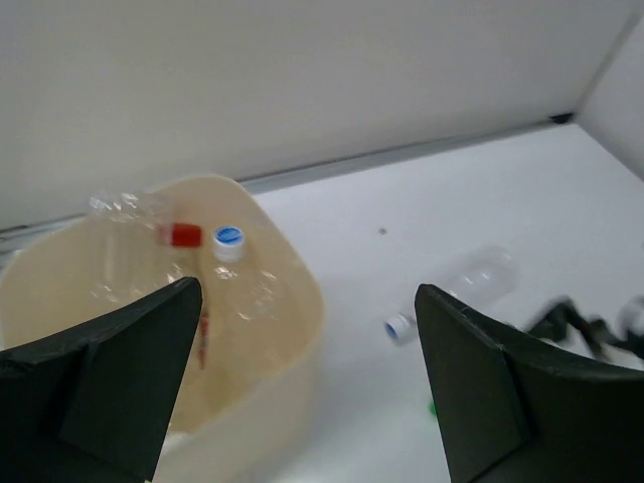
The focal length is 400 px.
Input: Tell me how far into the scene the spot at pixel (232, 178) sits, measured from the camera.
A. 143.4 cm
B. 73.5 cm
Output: B
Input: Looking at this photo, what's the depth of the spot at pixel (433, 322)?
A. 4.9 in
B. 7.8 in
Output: A
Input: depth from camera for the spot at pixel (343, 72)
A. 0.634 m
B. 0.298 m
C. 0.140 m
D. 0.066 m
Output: A
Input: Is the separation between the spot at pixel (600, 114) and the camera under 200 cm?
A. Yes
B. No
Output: A
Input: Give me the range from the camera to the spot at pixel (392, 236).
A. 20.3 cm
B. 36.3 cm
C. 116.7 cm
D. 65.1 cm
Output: D
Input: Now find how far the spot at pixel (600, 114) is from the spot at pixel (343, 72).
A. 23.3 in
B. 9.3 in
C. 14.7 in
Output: A
